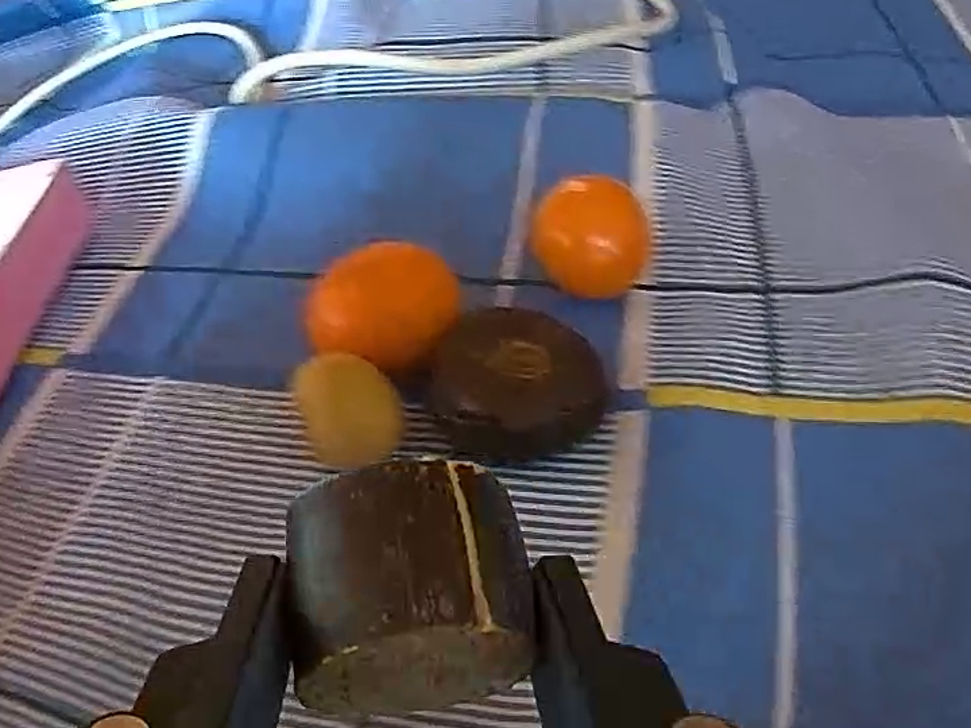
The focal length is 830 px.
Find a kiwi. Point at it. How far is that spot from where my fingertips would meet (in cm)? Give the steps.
Where the fingertips would meet: pixel (413, 581), depth ~ 12.9 cm
Kiwi: pixel (348, 410), depth ~ 19.4 cm
Ahead = object depth - fingertip depth = 19.4 - 12.9 = 6.5 cm
Right of the fingertips ~ -1.5 cm
Down from the fingertips ~ -2.3 cm
Distance = sqrt(ahead**2 + right**2 + down**2) = sqrt(6.5**2 + (-1.5)**2 + (-2.3)**2) = 7.1 cm
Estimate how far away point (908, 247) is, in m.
0.225
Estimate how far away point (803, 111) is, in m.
0.285
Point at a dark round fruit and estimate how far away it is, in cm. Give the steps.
Pixel: (517, 380)
Edges: (422, 385), (607, 385)
Span in pixels = 607 - 422 = 185 px
Actual span ~ 4.4 cm
Distance = focal length * actual span / span in pixels = 830 * 4.4 / 185 = 19.7 cm
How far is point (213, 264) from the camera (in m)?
0.283
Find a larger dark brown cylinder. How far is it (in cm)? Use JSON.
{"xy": [406, 585], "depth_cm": 10.3}
